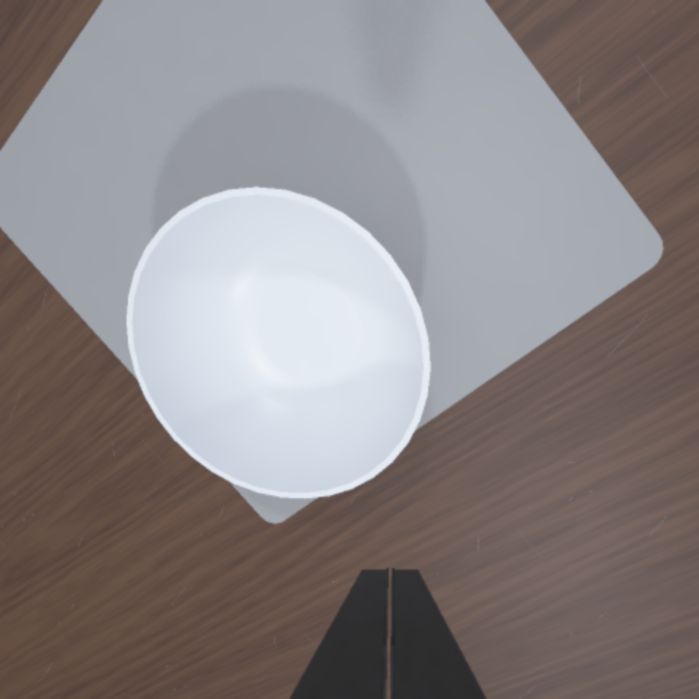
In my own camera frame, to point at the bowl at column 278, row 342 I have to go up.
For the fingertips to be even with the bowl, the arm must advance 0.17 m.
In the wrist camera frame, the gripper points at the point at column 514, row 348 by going up.
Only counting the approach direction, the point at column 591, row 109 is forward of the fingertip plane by 0.12 m.
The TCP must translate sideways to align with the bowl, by 0.06 m to the left.
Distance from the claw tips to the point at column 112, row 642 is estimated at 0.39 m.
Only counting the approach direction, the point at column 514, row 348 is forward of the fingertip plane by 0.14 m.
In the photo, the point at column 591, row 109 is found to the right of the gripper.
